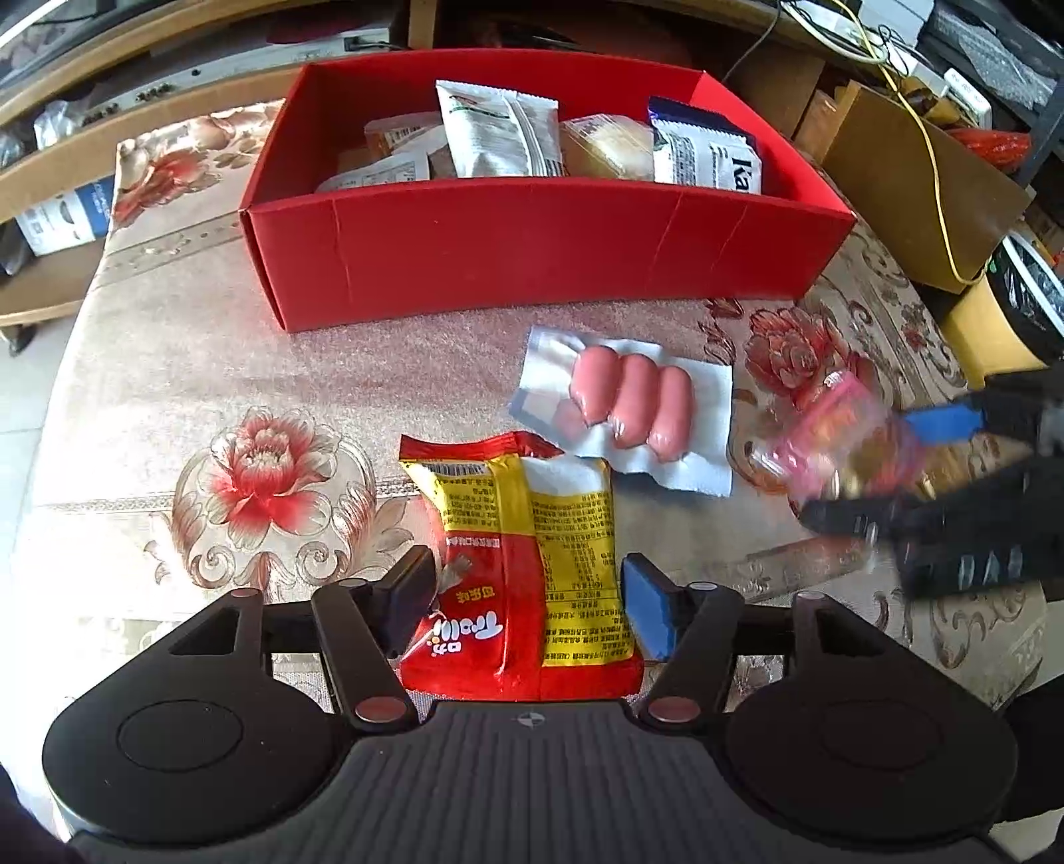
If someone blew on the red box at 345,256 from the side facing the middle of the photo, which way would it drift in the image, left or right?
left

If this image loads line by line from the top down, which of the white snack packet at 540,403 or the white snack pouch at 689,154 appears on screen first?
the white snack pouch

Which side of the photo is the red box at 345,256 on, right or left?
left

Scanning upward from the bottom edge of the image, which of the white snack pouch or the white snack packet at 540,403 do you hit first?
the white snack packet

